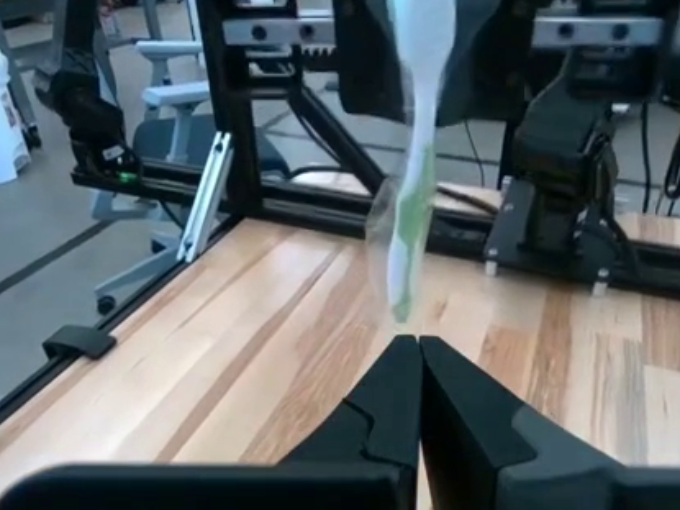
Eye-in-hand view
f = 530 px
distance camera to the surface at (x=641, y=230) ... 0.591 meters
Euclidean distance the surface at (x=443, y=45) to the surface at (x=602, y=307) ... 0.440 meters
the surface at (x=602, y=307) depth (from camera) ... 0.490 meters
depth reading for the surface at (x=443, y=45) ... 0.124 meters
